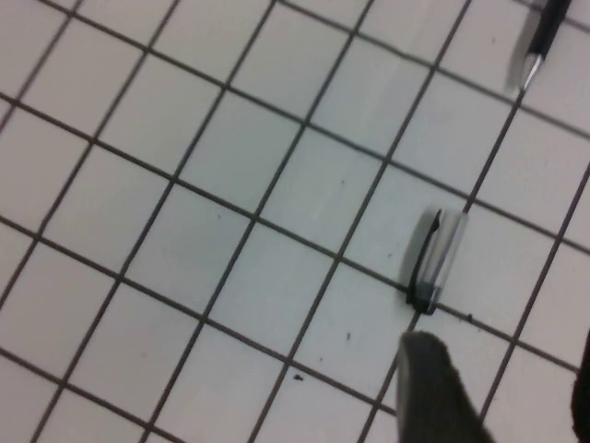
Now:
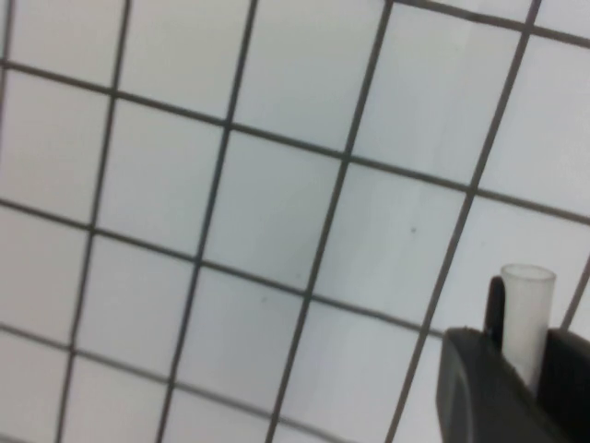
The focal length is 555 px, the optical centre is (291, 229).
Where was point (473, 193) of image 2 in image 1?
[387, 162]
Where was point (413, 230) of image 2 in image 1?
[342, 181]
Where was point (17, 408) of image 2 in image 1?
out of view
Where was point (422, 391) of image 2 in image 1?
[327, 304]
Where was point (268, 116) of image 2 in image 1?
[256, 85]
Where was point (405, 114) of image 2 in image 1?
[350, 103]
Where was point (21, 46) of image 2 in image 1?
out of view
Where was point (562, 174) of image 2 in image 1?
[445, 161]
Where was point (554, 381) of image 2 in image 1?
on the gripper
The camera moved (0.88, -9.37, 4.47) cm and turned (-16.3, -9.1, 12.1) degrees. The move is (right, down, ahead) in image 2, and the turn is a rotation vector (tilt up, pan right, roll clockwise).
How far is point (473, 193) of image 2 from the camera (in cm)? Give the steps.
In image 1: (387, 162)
Lens distortion: small
Without the rotation = (387, 162) rotated by (16.3, 9.1, -12.1) degrees = (457, -47)
Shift in y = -47 − 193 = -240 px
Pixels from centre = -47 − 229 = -276 px
Depth = (focal length × move down − pixels from centre × move ahead) / shift = (555 × (-9.37) − (-276) × 4.47) / (-240) = (-5200.35 − (-1233.72)) / (-240) = -3966.63 / (-240) = 16.5 cm
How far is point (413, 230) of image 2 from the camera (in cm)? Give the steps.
In image 1: (342, 181)
Lens distortion: small
Without the rotation = (342, 181) rotated by (16.3, 9.1, -12.1) degrees = (410, -11)
Shift in y = -11 − 230 = -241 px
Pixels from centre = -11 − 229 = -240 px
Depth = (focal length × move down − pixels from centre × move ahead) / shift = (555 × (-9.37) − (-240) × 4.47) / (-241) = (-5200.35 − (-1072.8)) / (-241) = -4127.55 / (-241) = 17.1 cm
